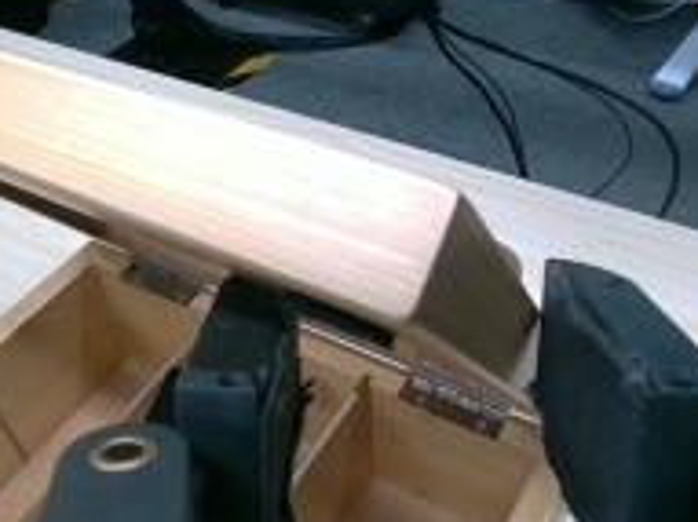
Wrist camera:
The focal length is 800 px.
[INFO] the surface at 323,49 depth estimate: 178.3 cm.
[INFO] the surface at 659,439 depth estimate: 7.1 cm.
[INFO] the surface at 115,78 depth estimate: 60.0 cm.
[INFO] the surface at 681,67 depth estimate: 157.4 cm.
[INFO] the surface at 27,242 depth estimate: 47.0 cm.
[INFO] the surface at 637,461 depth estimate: 7.3 cm.
